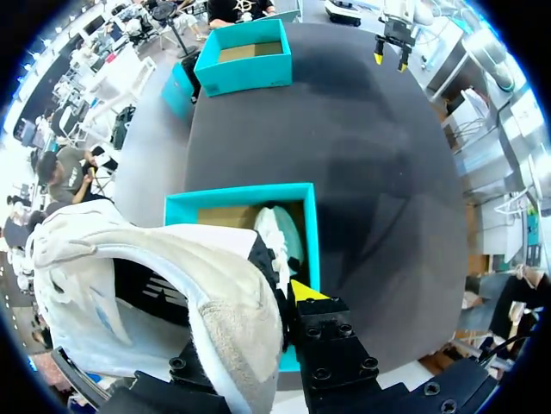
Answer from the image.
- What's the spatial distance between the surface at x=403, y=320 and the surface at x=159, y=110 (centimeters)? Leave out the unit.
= 149.6
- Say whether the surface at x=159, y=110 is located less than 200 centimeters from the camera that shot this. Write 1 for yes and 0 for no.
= 1
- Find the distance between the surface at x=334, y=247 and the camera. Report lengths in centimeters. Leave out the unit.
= 43.0
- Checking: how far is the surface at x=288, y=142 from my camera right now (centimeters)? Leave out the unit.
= 48.2
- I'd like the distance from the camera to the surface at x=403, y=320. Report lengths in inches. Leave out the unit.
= 14.7
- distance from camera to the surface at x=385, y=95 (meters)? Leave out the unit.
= 0.492
